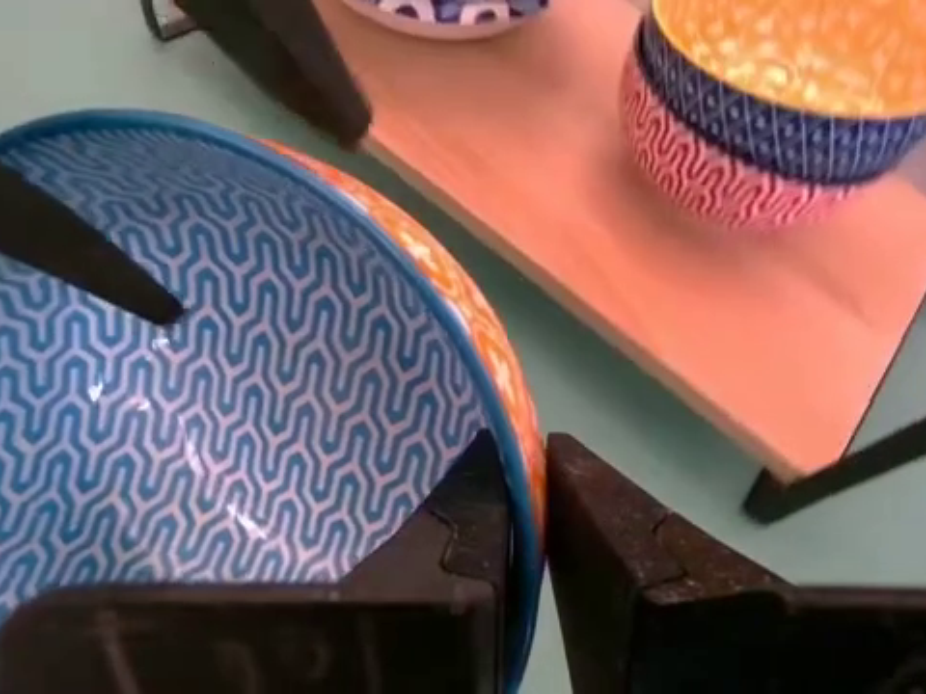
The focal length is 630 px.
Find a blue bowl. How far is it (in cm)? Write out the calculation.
Location: (832, 151)
Endpoints: (646, 74), (907, 153)
Span in pixels = sqrt((907 - 646)**2 + (153 - 74)**2) = 273 px
Actual span ~ 10.4 cm
Distance from the camera = focal length * actual span / span in pixels = 630 * 10.4 / 273 = 24.0 cm
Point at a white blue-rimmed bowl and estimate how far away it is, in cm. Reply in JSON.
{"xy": [99, 450], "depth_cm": 14.2}
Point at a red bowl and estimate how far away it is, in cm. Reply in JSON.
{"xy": [741, 199], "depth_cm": 26.1}
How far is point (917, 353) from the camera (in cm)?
34.6
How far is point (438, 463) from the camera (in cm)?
12.8
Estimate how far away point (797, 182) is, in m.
0.244
